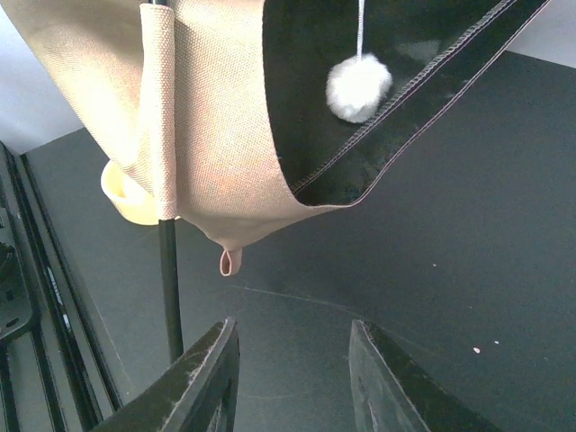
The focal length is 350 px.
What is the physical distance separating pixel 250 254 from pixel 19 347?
8.73 inches

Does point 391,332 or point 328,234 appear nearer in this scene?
point 391,332

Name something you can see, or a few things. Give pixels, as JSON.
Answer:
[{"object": "white pompom", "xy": [359, 87]}]

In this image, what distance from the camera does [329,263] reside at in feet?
1.098

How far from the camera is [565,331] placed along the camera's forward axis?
0.267 m

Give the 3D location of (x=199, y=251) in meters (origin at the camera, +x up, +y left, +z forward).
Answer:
(-0.035, 0.087, 0.362)

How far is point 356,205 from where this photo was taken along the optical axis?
380 millimetres

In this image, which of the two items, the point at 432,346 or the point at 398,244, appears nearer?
the point at 432,346

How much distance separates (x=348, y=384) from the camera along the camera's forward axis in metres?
0.259

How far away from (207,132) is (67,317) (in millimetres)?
298

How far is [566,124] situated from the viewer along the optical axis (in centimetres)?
43.0

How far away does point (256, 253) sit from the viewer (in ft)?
1.155

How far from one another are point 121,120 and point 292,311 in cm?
22.2

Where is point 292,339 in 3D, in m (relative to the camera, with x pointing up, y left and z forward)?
(-0.100, -0.007, 0.288)

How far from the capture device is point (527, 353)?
26.0 centimetres

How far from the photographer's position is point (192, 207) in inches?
5.53

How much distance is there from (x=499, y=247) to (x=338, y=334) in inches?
6.82

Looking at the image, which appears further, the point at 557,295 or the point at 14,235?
the point at 14,235
